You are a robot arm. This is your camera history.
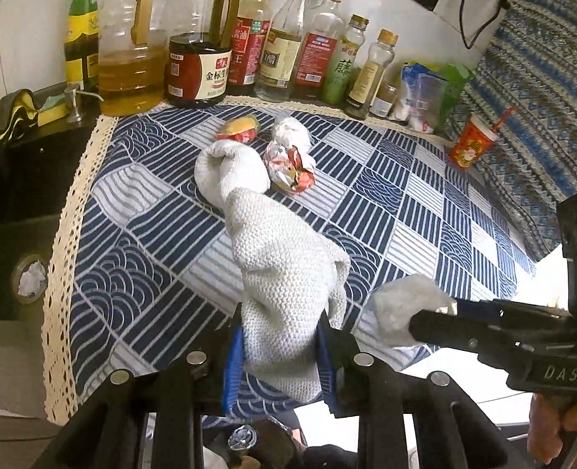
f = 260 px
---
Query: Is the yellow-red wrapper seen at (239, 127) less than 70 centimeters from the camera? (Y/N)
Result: Y.
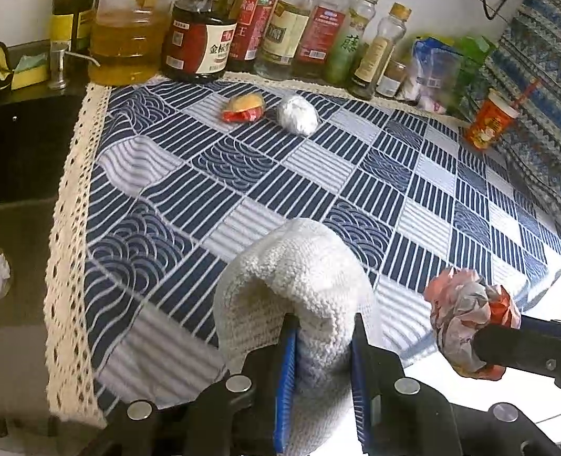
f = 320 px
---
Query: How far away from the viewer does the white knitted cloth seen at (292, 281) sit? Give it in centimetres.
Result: 10.8 centimeters.
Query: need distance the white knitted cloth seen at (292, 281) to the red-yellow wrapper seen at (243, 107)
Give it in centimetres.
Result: 33.1 centimeters.
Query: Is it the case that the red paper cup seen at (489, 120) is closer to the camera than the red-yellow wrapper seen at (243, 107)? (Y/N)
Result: N.
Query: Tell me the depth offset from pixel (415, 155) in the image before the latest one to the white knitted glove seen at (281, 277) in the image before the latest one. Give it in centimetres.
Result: -36.4 centimeters.
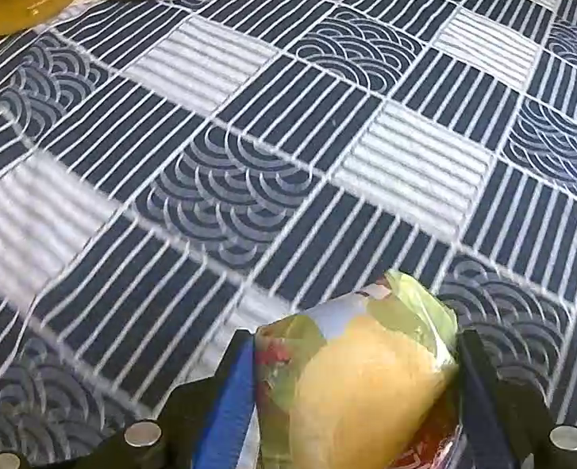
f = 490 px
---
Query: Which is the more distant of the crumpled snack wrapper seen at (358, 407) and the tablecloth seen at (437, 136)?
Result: The tablecloth.
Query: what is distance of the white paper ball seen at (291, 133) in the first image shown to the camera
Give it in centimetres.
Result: 30.7 centimeters.
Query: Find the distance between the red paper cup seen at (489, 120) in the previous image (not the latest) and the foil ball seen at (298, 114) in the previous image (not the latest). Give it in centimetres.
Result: 46.5 centimeters.
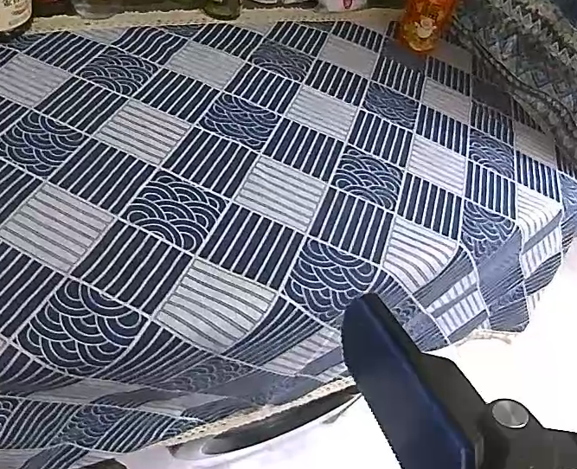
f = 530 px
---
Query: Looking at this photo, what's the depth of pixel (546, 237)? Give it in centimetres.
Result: 71.3 centimeters.
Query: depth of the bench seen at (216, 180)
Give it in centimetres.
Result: 49.7 centimeters.
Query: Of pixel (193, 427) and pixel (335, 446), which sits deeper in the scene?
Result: Pixel (335, 446).
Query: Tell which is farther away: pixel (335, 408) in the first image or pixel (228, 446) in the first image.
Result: Pixel (228, 446) in the first image.
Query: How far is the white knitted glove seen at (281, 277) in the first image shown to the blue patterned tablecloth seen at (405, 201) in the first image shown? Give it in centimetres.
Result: 31.7 centimeters.
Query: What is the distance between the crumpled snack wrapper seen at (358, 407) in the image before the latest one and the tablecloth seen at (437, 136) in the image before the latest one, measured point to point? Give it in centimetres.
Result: 21.2 centimeters.
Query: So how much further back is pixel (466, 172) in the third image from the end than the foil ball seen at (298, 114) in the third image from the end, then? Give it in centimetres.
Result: 12.9 centimeters.
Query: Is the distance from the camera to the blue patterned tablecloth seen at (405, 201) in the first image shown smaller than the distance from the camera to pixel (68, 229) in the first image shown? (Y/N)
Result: N.
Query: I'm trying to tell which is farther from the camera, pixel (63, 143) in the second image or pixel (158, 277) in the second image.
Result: Pixel (63, 143) in the second image.
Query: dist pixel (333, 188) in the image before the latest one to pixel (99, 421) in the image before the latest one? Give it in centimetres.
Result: 16.0 centimeters.
